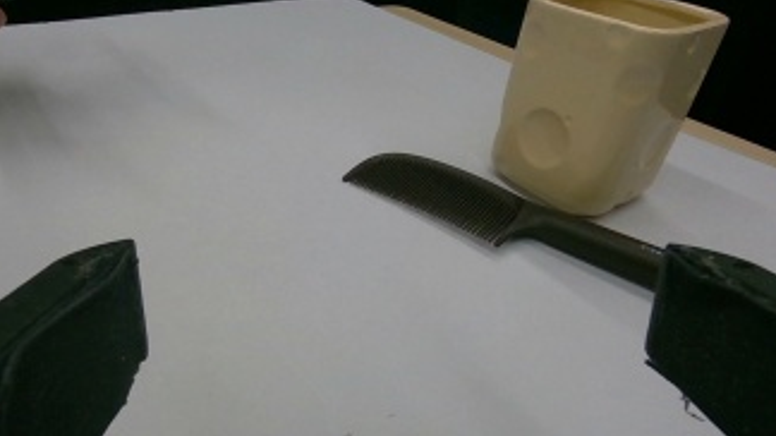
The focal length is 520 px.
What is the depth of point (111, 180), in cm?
30.3
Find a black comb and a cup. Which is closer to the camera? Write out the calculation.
Black comb: at (439, 188), depth ≈ 30.7 cm
Cup: at (619, 44), depth ≈ 24.1 cm
Compare the depths: 24.1 < 30.7
Answer: cup
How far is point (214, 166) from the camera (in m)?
0.32
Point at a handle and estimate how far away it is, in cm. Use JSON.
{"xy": [590, 243], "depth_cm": 26.4}
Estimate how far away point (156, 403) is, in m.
0.19
